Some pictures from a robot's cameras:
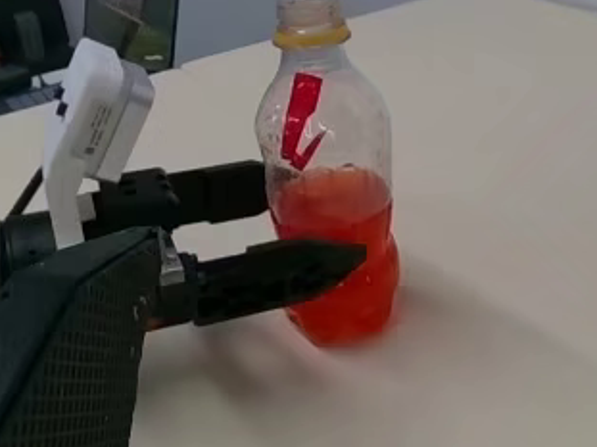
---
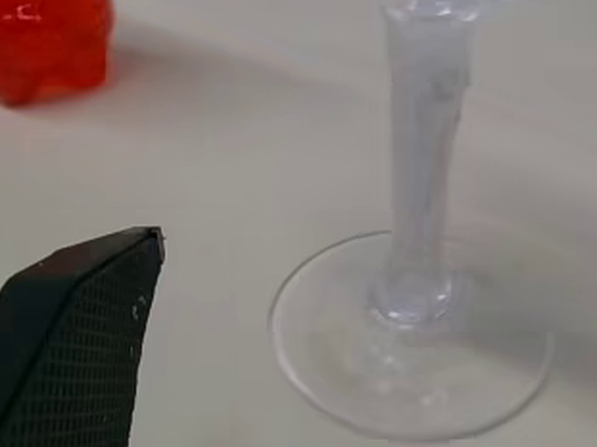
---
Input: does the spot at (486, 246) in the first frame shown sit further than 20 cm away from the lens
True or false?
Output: true
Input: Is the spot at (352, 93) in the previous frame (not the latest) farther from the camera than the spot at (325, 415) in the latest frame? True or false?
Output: true
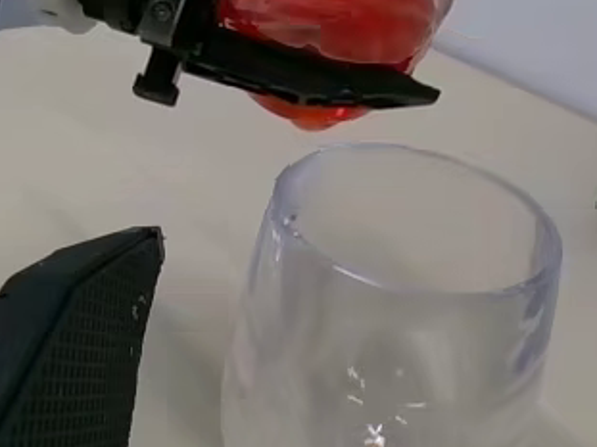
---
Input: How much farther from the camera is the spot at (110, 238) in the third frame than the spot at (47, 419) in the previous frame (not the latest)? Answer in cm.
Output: 2.6 cm
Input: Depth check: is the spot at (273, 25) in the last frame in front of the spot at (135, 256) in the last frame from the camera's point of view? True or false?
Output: false
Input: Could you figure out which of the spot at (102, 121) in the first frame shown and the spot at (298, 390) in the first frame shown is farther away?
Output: the spot at (298, 390) in the first frame shown
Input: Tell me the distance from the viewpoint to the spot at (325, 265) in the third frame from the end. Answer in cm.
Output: around 31.5 cm
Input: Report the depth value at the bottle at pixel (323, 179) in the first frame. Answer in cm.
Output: around 30.6 cm
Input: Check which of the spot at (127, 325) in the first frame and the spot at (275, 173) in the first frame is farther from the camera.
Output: the spot at (275, 173) in the first frame
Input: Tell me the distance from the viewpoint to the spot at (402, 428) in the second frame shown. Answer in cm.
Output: around 17.4 cm
